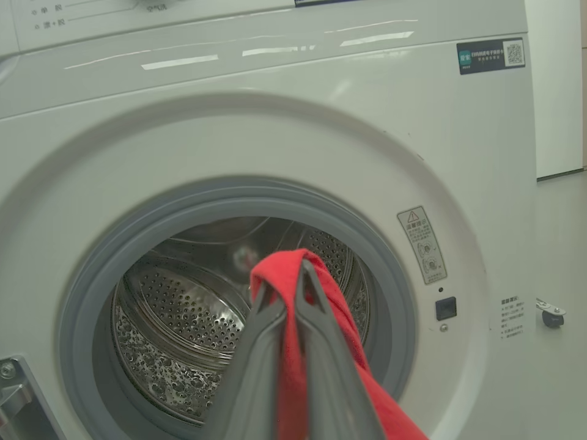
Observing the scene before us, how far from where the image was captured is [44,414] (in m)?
0.230

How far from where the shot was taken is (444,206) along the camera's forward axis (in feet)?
0.849

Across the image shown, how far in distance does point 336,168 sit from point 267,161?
56mm

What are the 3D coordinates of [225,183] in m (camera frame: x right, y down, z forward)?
(-0.051, -0.027, 0.224)

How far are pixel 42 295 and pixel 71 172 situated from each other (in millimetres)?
99

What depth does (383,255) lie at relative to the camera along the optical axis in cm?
26.2

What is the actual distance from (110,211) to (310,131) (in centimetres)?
16.0

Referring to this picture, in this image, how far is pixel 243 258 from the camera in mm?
553

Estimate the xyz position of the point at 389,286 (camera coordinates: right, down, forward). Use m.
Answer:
(0.085, 0.060, 0.267)

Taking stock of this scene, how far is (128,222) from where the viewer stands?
8.62 inches

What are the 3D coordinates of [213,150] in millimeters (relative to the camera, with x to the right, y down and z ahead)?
(-58, -51, 216)

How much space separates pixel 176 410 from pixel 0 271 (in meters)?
0.257

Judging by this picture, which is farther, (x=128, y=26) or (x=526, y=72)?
(x=526, y=72)

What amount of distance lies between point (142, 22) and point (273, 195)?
14.4 centimetres

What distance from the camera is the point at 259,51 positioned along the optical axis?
197 millimetres

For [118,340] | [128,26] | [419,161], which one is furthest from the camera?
[118,340]

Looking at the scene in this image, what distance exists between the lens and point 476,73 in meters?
0.232

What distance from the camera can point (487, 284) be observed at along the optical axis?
0.273 m

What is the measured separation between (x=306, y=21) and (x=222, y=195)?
136 millimetres

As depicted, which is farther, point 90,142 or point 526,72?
point 526,72

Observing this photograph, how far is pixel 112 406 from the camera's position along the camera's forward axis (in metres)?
0.264

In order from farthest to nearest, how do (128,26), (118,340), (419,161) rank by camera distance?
(118,340)
(419,161)
(128,26)

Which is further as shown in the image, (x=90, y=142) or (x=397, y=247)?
(x=397, y=247)
